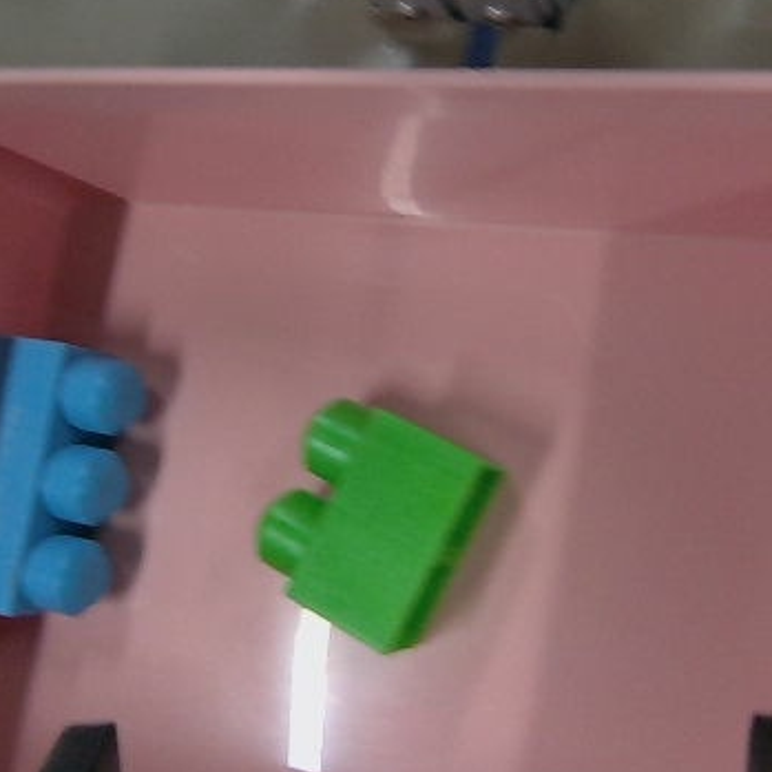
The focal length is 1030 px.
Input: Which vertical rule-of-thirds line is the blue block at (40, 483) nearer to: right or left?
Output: left
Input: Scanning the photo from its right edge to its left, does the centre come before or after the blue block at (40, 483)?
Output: before
